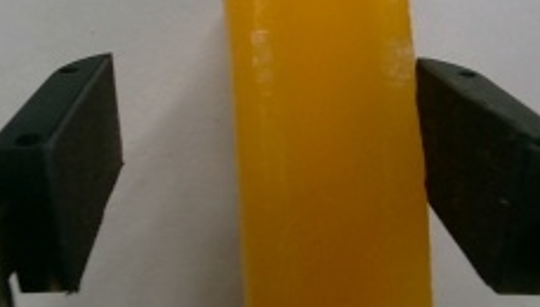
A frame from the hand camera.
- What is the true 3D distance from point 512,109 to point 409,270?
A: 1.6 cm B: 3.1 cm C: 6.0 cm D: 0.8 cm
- B
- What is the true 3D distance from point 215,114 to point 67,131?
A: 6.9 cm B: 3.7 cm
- A
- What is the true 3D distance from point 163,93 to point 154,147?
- 1.6 cm
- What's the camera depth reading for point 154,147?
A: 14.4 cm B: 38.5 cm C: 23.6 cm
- A
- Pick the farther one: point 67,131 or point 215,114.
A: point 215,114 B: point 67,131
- A
